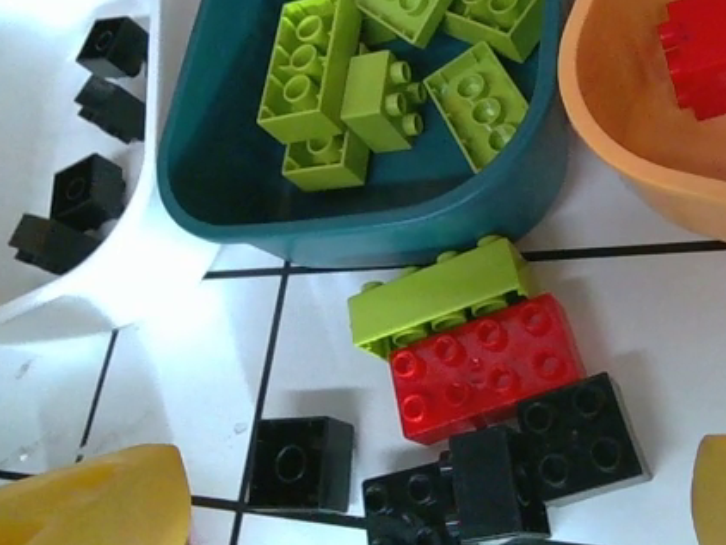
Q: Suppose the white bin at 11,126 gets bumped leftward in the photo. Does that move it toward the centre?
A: no
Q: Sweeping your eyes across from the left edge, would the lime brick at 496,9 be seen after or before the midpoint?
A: after
